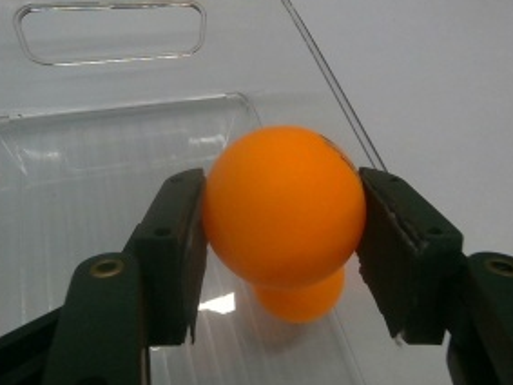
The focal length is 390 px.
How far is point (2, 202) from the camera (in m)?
0.191
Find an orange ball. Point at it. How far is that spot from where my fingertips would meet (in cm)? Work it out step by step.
Where the fingertips would meet: pixel (276, 202), depth ≈ 11.4 cm
Orange ball: pixel (298, 306), depth ≈ 15.6 cm
Forward = object depth - fingertip depth = 15.6 - 11.4 = 4.2 cm
Right of the fingertips ≈ 1.2 cm
Down from the fingertips ≈ 4.4 cm
Total distance = √(forward² + right² + down²) = √(4.2² + 1.2² + 4.4²) = 6.2 cm
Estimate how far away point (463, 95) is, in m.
0.296
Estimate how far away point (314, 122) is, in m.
0.254
